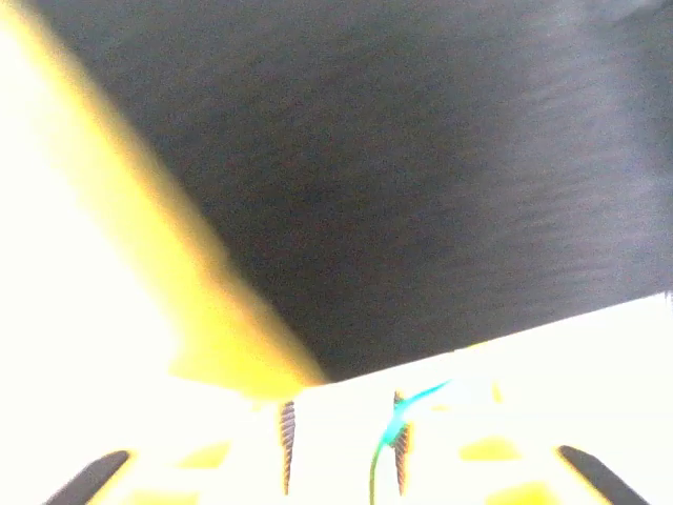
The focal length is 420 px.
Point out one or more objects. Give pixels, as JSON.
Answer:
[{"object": "thin green wire", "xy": [391, 433]}]

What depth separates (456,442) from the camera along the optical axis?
0.074 meters

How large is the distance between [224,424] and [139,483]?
0.060 feet

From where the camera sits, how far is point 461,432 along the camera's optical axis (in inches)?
2.92

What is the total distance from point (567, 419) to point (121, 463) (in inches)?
11.77

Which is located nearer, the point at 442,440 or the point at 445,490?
the point at 445,490

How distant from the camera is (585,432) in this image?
275mm

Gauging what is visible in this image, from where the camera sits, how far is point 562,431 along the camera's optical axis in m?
0.274

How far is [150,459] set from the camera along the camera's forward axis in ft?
0.203

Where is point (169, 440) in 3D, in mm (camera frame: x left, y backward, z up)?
(28, -68, -31)

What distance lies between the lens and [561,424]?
0.276 m

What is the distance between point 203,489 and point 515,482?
4.5cm

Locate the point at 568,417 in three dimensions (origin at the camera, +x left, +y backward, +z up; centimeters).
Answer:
(-15.7, -27.9, -11.3)

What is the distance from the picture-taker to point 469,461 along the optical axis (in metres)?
0.066

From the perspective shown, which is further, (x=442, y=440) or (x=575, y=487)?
(x=442, y=440)

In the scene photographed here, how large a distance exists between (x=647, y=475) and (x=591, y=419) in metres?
0.042

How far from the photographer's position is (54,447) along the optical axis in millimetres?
235
